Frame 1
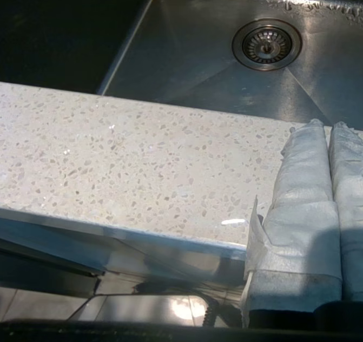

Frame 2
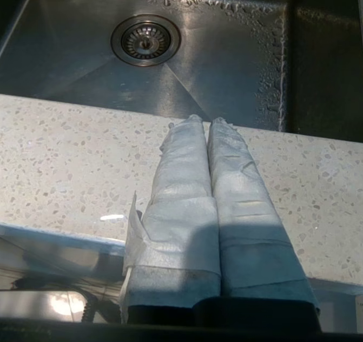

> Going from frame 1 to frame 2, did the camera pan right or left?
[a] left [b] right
[b] right
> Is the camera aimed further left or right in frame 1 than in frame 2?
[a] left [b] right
[a] left
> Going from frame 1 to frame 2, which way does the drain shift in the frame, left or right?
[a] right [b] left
[b] left
